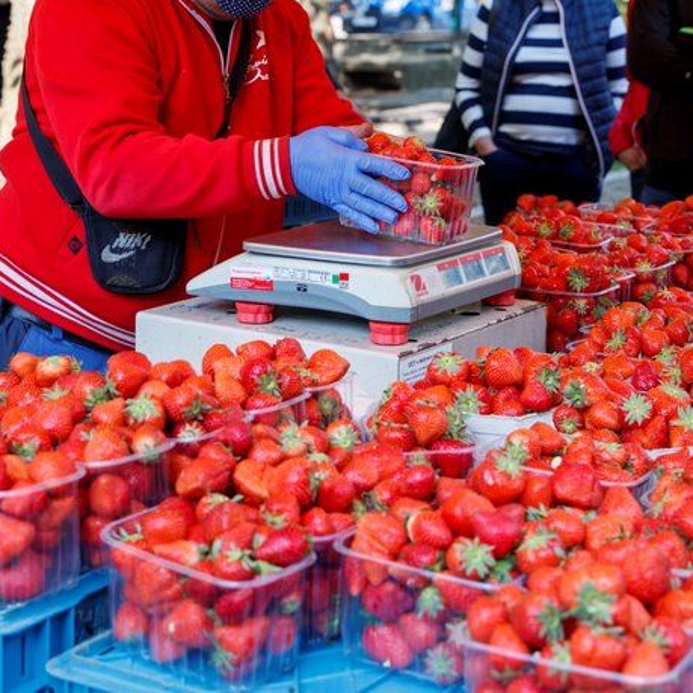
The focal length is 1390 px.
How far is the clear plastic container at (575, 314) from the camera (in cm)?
359.0
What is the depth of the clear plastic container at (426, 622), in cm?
194.2
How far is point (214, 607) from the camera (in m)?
1.92
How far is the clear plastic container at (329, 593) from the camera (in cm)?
202.7
